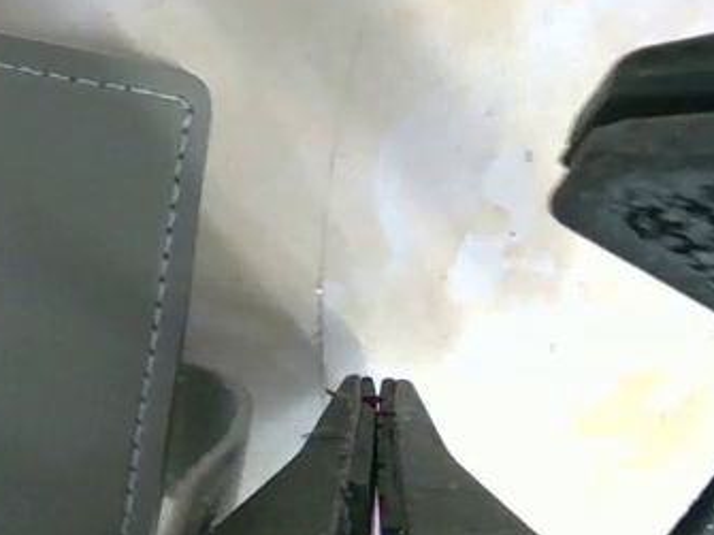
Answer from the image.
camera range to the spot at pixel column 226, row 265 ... 14.1 centimetres
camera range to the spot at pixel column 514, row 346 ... 17.9 centimetres
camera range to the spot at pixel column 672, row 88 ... 7.0 centimetres
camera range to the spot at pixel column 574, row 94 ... 17.4 centimetres
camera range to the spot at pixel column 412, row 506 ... 9.2 centimetres
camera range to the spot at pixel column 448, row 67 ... 15.7 centimetres
